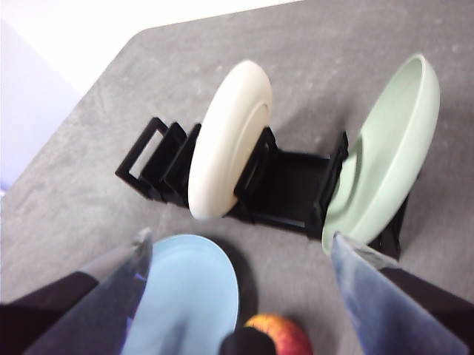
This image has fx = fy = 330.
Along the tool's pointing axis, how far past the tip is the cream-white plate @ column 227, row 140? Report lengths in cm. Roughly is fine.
20 cm.
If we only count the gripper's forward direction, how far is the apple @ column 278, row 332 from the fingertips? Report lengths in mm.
113 mm.
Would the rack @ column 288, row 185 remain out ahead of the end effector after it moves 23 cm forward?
Yep.
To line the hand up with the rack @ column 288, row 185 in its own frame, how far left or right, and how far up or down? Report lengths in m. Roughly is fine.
0.06 m right; 0.10 m down.
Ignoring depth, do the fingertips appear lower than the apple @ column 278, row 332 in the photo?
Nope.
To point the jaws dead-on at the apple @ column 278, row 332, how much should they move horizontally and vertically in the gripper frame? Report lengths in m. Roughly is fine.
0.03 m right; 0.17 m down.
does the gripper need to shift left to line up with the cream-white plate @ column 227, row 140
Yep.
